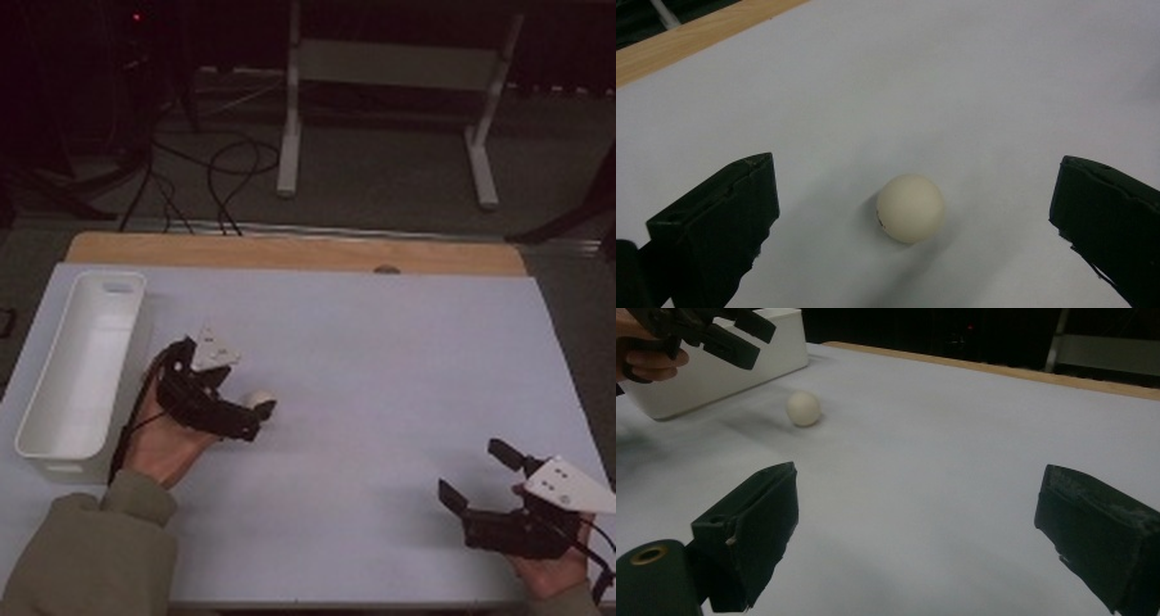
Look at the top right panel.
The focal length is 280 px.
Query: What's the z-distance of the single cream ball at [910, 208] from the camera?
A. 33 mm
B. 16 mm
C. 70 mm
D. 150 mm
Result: D.
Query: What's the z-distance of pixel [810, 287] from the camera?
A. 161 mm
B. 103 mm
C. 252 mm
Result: A.
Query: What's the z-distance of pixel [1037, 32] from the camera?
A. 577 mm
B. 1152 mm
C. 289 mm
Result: C.
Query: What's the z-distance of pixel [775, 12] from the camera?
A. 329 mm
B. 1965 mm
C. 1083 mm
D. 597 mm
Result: A.
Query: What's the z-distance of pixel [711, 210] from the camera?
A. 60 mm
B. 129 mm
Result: A.
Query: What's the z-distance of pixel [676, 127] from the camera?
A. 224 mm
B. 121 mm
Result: A.
